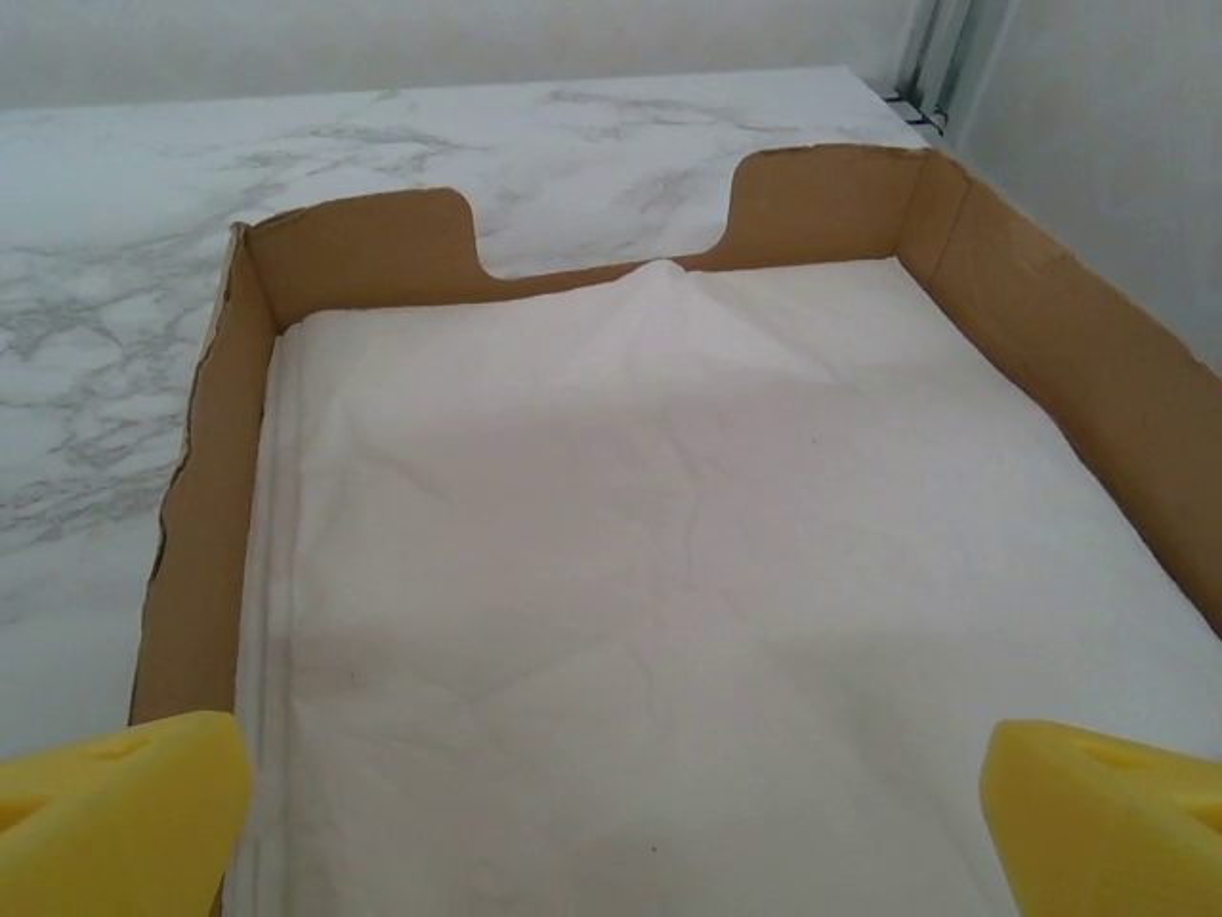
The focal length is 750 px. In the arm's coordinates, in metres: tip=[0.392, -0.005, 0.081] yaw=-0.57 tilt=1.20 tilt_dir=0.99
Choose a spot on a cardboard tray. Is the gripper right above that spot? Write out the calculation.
Cardboard tray: pixel (201, 497)
Where the gripper would land: (608, 864)
Gap right in the image ≈ -0.080 m
Gap up in the image ≈ 0.057 m
Image right, in the arm's axes = (cos(yaw), sin(yaw)) = (cos(-0.57), sin(-0.57)) = (0.842, -0.540)
Image up, in the arm's axes = (-sin(yaw), cos(yaw)) = (0.540, 0.842)
Move = gap right × image right + gap up × image up = -0.080 × (0.842, -0.540) + 0.057 × (0.540, 0.842) = (-0.037, 0.091) m
Goal = tip + move = (0.392, -0.005) + (-0.037, 0.091) = (0.355, 0.086) m
Length of the move = √((-0.037)² + 0.091²) = 0.098 m
Lined up (within 0.02 m)? 0.098 ≥ 0.02, so no
